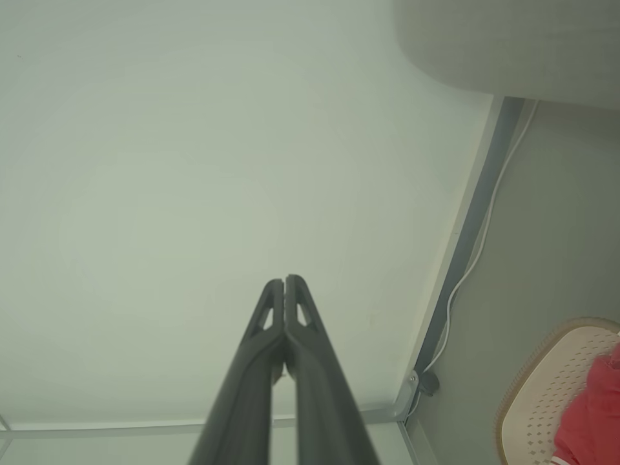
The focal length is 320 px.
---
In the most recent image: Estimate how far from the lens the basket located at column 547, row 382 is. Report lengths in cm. about 44.0 cm
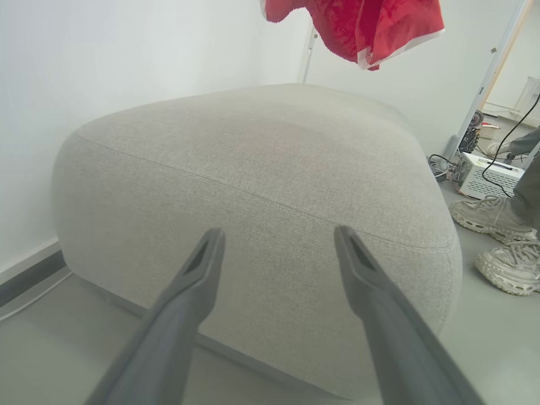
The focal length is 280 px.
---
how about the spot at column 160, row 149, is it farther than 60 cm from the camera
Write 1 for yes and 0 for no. 0
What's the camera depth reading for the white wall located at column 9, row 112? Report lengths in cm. about 41.7 cm
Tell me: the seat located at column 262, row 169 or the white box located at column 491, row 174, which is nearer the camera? the seat
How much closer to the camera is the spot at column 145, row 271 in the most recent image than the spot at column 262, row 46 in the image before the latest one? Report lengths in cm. 17.7 cm
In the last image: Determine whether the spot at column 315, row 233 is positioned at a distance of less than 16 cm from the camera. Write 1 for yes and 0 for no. 0
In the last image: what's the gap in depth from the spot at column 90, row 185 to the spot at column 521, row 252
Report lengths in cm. about 37.1 cm
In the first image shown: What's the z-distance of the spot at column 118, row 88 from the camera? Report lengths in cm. about 51.6 cm
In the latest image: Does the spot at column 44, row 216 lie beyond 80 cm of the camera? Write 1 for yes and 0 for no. 0
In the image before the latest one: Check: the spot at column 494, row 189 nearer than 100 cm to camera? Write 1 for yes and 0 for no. 1
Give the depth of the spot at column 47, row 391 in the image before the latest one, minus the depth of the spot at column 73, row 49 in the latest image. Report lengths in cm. 28.9 cm
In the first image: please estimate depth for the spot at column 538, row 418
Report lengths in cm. about 47.0 cm
